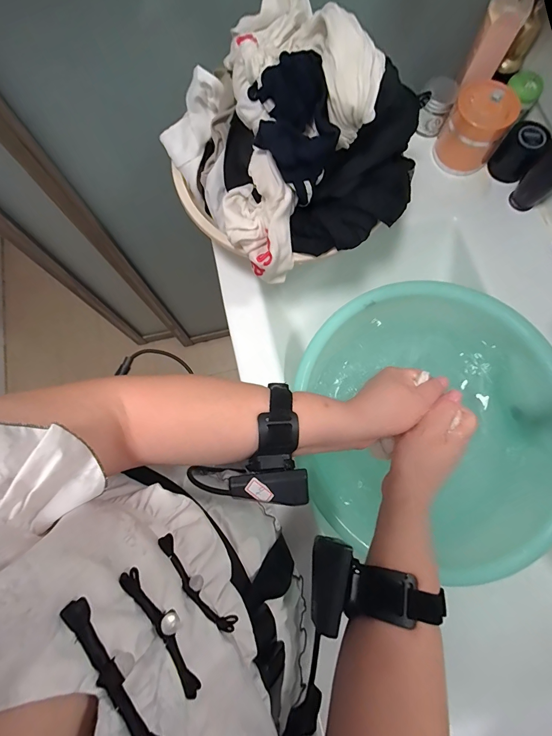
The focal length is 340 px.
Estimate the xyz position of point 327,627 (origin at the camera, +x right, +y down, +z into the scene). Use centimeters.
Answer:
(4.2, 21.5, 28.4)

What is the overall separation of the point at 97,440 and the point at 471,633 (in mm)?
561

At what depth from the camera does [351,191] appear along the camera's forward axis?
385 millimetres

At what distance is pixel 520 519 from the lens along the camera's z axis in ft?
1.394

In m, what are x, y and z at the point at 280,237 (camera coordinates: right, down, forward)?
(0.005, -0.144, 0.379)

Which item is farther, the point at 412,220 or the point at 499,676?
the point at 412,220

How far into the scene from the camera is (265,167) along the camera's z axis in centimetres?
35.2

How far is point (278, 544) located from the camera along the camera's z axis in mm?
357

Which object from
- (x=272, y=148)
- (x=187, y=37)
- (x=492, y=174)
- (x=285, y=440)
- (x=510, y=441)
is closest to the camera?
(x=285, y=440)

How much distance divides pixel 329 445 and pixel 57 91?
0.778 meters

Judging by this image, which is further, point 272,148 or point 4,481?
point 272,148

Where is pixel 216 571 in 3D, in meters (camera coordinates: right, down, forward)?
(-0.046, 0.159, 0.267)

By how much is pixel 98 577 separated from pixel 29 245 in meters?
0.784

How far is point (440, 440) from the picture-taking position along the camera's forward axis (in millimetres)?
314

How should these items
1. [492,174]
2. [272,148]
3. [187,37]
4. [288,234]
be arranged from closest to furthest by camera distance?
[272,148] → [288,234] → [492,174] → [187,37]

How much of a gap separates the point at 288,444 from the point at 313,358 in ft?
0.646

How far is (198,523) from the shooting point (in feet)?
0.901

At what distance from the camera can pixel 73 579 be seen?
0.545ft

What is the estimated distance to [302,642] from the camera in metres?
0.327

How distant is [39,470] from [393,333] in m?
0.473

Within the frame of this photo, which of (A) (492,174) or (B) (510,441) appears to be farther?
(A) (492,174)

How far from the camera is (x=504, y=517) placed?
44.1cm

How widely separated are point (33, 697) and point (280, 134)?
411 mm
